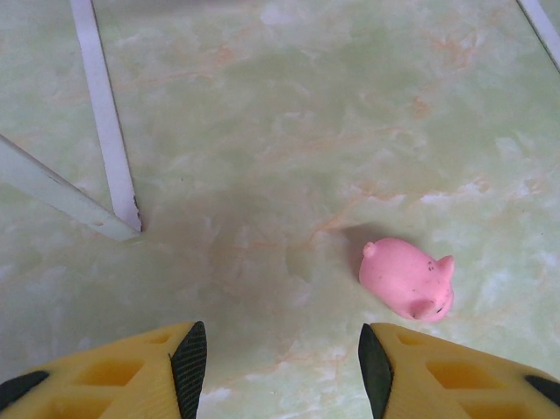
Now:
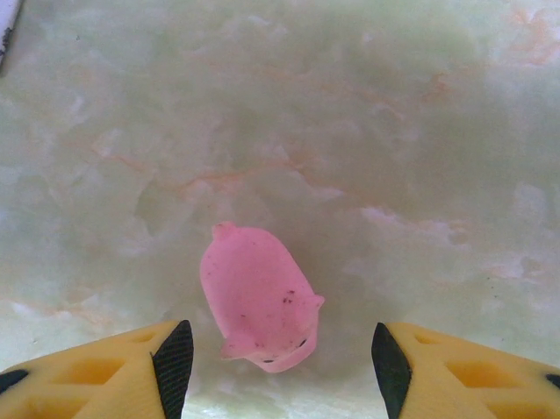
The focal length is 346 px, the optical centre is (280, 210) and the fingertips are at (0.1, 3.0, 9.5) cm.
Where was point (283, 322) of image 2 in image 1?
[437, 281]
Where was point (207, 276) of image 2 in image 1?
[379, 279]
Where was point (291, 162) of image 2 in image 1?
[365, 192]
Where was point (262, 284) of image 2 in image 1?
[413, 267]
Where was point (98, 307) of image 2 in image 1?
[302, 347]
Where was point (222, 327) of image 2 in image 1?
[403, 305]
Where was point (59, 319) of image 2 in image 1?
[281, 369]
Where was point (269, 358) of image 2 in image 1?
[440, 307]
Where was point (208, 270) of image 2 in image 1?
[378, 275]
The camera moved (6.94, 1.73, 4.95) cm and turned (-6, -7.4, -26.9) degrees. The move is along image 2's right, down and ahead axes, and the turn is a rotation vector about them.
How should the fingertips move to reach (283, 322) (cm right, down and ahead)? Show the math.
Match in image 1: (437, 281)
Lens distortion: small
With the camera's turn undone = (437, 281) rotated by (6, 7.4, 26.9) degrees = (444, 324)
Disparity in x = 444 − 283 = 161 px
Pixels from centre = 444 − 280 = 164 px
Depth = (focal length × move right − pixels from centre × move ahead) / disparity = (346 × 6.94 − 164 × 4.95) / 161 = (2401.24 − 811.8) / 161 = 1589.44 / 161 = 9.9 cm
Right of the camera = (x − centre x) × depth / focal length = (283 − 280) × 9.9 / 346 = 0.1 cm
Down from the camera = (y − centre y) × depth / focal length = (322 − 210) × 9.9 / 346 = 3.2 cm
Offset = (right, down, depth) − fingertips = (0.1, 3.2, 9.9) − (0.1, 3.0, 9.5) = (0.0, 0.2, 0.4) cm
Between the fingers? yes
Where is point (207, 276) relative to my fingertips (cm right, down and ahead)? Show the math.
Match in image 1: (379, 279)
Lens distortion: small
With the camera's turn undone = (379, 279) rotated by (6, 7.4, 26.9) degrees = (390, 293)
Disparity in x = 390 − 207 = 183 px
Pixels from centre = 390 − 280 = 110 px
Depth = (focal length × move right − pixels from centre × move ahead) / disparity = (346 × 6.94 − 110 × 4.95) / 183 = (2401.24 − 544.5) / 183 = 1856.74 / 183 = 10.1 cm
Right of the camera = (x − centre x) × depth / focal length = (207 − 280) × 10.1 / 346 = -2.1 cm
Down from the camera = (y − centre y) × depth / focal length = (276 − 210) × 10.1 / 346 = 1.9 cm
Offset = (right, down, depth) − fingertips = (-2.1, 1.9, 10.1) − (0.1, 3.0, 9.5) = (-2.2, -1.1, 0.6) cm
Between the fingers? maybe
